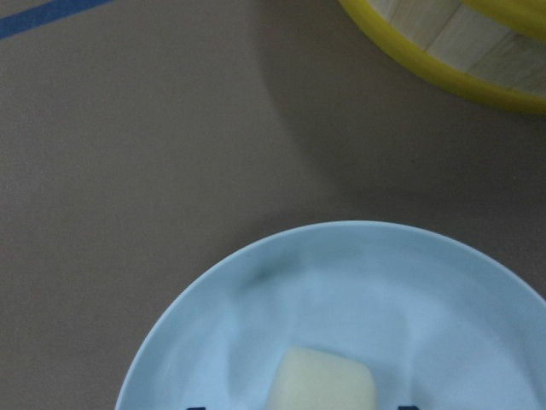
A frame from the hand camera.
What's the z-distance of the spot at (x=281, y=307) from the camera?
Maybe 16.5 cm.

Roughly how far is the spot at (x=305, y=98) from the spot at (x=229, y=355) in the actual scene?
They're about 11.5 cm apart.

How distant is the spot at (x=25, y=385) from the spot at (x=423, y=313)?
About 17.4 cm.

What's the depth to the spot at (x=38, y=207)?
About 17.8 cm.

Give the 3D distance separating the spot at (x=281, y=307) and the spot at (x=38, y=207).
Somewhere around 11.7 cm.

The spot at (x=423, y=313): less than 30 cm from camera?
Yep.

